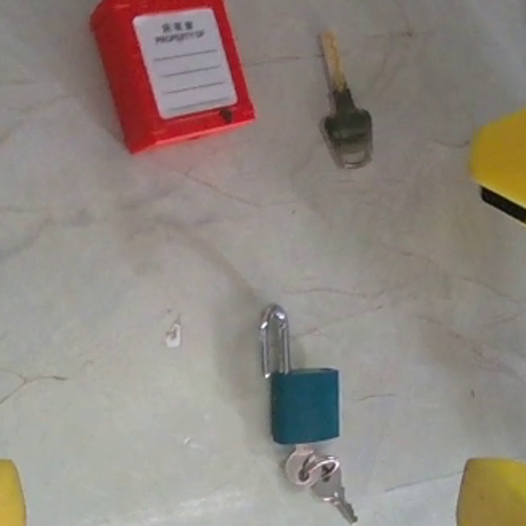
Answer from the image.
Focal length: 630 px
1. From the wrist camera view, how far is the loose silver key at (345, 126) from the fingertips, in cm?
Around 17.8 cm, I'd say.
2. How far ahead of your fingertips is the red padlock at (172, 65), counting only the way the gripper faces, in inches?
The red padlock at (172, 65): 4.9 in.
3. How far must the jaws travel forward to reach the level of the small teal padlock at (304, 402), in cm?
Estimated 10.7 cm.
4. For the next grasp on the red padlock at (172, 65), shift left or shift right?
Left for the red padlock at (172, 65).
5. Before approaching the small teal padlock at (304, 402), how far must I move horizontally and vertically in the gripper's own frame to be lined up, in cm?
It's 2.4 cm right and 7.0 cm down in the gripper's frame.
